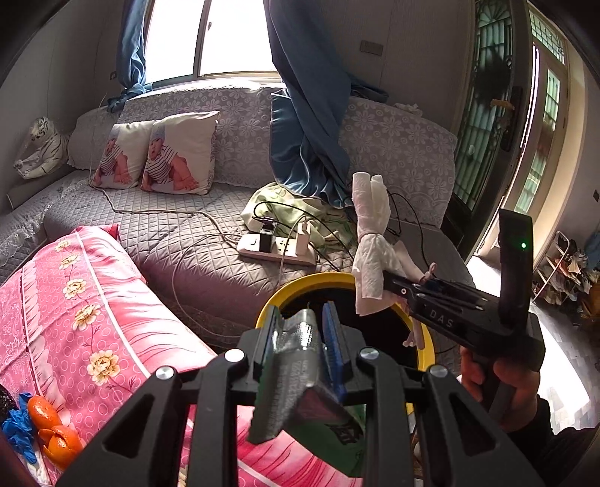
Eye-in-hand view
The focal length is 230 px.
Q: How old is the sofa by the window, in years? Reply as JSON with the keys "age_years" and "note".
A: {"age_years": null, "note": "The photo can't show how old the sofa is."}
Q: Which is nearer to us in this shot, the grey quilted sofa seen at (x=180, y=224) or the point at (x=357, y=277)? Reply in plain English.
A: Of the grey quilted sofa seen at (x=180, y=224) and the point at (x=357, y=277), the camera is closer to the point at (x=357, y=277).
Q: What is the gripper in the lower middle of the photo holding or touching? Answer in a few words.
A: A crumpled silver and green wrapper or packet
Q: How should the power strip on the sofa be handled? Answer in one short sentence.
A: Keep it dry and move it gently so the plugged-in cables aren't pulled.
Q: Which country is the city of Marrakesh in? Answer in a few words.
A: Morocco
